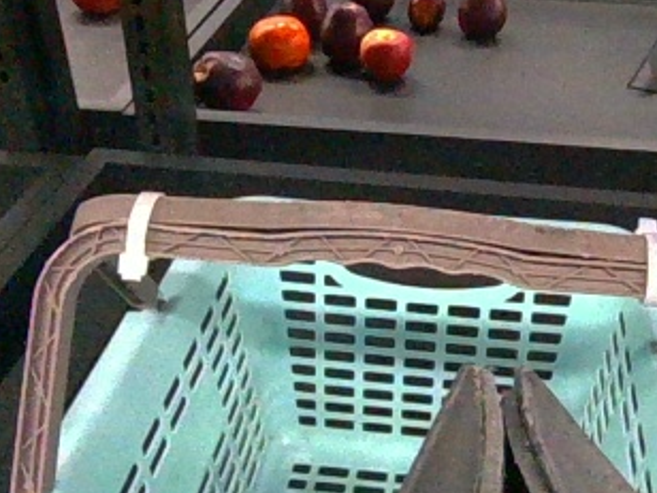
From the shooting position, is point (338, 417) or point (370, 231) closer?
point (370, 231)

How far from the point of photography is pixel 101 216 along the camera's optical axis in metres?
0.350

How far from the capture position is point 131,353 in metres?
0.431

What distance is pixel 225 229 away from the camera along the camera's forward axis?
338 millimetres

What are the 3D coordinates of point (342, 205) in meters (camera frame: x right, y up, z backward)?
(0.006, 0.016, -0.333)

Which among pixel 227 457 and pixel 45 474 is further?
pixel 227 457

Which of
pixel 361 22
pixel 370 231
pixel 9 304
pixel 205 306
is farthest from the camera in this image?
pixel 361 22

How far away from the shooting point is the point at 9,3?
837 millimetres

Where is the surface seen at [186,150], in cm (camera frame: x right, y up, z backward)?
(-14.7, 10.1, -90.9)

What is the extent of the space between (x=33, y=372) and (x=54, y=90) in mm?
627

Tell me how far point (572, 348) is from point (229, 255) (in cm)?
30.4

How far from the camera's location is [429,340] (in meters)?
0.578

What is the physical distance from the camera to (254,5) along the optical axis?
1358 mm

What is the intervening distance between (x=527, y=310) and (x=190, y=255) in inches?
11.15

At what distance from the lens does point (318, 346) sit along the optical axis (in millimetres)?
595

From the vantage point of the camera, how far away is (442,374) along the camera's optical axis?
58.8 centimetres

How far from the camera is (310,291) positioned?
0.576 m

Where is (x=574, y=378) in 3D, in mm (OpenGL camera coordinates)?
(165, -88, -560)

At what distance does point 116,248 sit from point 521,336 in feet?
1.017

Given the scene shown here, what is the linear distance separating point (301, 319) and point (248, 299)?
0.039 metres

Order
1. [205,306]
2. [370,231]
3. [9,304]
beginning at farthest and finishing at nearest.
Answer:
[9,304] → [205,306] → [370,231]

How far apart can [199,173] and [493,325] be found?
1.278ft

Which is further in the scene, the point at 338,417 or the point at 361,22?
the point at 361,22
